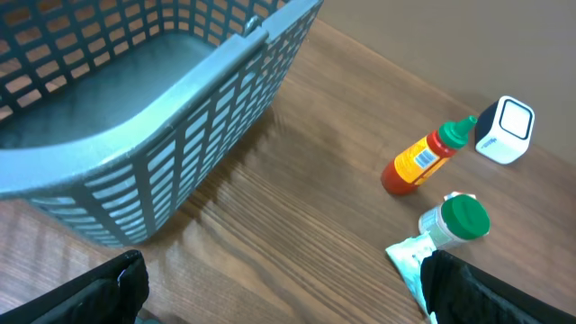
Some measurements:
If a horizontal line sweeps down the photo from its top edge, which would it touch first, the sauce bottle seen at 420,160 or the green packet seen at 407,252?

The sauce bottle.

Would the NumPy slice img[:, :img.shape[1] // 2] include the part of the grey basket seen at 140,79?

Yes.

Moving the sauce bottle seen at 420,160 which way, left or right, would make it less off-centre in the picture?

Left.

